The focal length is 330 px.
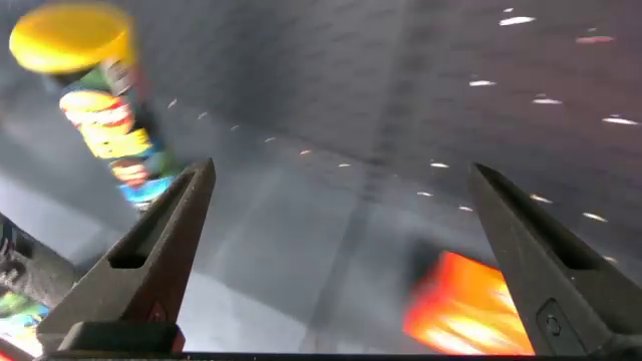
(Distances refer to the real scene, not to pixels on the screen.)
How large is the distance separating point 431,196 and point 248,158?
10.04 inches

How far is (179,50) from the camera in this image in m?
0.40

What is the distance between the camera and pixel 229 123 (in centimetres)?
45.5

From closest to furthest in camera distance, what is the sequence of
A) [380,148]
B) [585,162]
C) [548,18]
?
[548,18] < [585,162] < [380,148]

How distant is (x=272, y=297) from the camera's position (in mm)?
347

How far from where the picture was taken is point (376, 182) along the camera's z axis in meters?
0.42

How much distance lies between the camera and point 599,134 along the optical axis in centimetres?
28.9

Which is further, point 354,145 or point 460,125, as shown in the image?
point 354,145

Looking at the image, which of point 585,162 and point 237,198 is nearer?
point 585,162

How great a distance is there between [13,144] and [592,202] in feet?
2.38

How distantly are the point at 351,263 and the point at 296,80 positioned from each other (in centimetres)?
22.1

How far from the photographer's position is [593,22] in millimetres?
241

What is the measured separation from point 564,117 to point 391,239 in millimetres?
216

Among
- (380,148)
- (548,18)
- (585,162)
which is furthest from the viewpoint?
(380,148)

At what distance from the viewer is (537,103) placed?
11.51 inches

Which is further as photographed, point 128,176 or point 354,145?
point 354,145

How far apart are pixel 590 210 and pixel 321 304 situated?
0.30 metres

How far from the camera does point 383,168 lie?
0.41 m

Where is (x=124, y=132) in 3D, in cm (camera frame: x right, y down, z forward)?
(-16.3, -3.9, 27.2)

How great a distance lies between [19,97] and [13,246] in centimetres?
44.9

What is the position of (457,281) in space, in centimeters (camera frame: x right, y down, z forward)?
(12.1, 9.0, 28.7)

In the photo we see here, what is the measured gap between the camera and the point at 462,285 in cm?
28.4

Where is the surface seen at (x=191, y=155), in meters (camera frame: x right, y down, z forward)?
(-0.181, -0.033, 0.457)
